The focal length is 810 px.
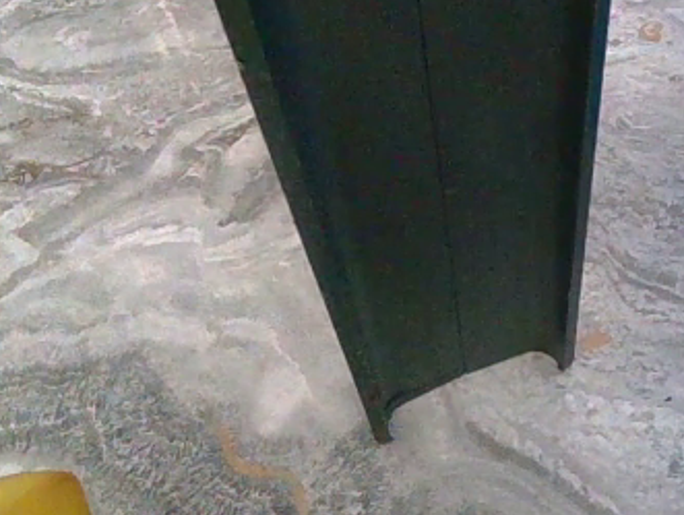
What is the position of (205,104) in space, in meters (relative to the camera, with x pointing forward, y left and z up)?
(0.230, 0.037, 0.042)

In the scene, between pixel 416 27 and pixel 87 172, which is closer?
pixel 416 27

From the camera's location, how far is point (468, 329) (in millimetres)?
153

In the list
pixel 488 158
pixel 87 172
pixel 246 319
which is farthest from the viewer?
pixel 87 172

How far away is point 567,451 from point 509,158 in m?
0.07

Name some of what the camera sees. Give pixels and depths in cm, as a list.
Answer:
- dark bar (408,23): 9.0 cm

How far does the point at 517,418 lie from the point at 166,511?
0.07 metres

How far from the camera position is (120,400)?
182 mm

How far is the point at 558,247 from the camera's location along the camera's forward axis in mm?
136

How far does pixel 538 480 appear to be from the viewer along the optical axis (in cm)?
15.4

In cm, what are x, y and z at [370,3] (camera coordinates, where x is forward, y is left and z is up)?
(8.7, -0.3, 2.7)

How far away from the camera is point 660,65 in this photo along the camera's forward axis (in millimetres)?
209

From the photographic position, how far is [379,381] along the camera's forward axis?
0.15m

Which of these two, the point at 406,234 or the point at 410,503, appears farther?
the point at 410,503

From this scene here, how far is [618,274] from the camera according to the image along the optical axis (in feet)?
0.58

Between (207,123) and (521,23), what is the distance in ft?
0.47

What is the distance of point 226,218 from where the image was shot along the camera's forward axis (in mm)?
205
